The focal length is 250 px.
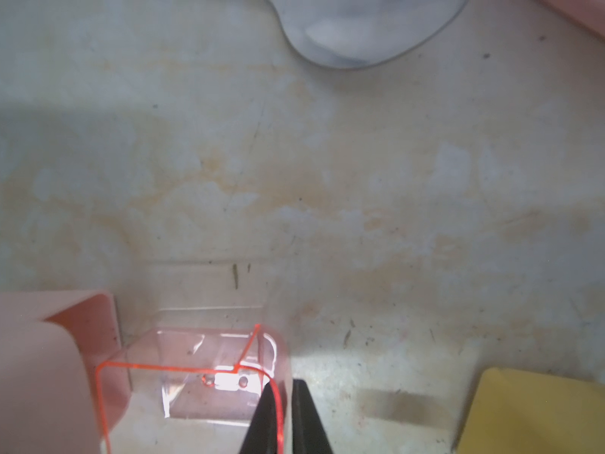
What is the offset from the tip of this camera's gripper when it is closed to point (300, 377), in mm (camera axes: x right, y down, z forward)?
(4, 8, 16)

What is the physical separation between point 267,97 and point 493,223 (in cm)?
9.4

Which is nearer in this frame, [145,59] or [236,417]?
[145,59]

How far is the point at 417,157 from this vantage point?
0.313 ft

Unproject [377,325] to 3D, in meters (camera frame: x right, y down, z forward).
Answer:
(0.031, 0.038, 0.106)

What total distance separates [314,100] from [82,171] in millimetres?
94

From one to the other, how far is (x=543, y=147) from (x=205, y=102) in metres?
0.12

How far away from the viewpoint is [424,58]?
0.09 metres

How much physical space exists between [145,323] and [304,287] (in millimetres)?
71

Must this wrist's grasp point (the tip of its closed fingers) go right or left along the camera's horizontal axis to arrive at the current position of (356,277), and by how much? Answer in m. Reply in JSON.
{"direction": "right", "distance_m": 0.026}

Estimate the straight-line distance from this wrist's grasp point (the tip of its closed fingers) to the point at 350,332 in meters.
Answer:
0.03

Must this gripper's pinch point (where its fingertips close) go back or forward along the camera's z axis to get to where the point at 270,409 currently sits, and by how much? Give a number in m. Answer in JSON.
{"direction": "back", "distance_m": 0.018}

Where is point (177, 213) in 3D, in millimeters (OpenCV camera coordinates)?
(-50, -5, 99)

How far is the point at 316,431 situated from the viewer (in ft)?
0.22

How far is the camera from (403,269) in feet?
0.34

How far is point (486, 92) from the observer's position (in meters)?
0.09

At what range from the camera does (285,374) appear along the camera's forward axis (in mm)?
108

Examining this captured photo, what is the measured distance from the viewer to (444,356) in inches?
4.25

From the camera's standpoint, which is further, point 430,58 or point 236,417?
point 236,417

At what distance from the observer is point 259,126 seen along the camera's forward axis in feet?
0.31

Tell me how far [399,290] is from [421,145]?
0.169 feet

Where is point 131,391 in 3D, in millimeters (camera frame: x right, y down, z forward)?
(-79, 71, 110)

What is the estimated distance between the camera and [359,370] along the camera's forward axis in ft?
0.36

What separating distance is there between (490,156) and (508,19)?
0.128 ft
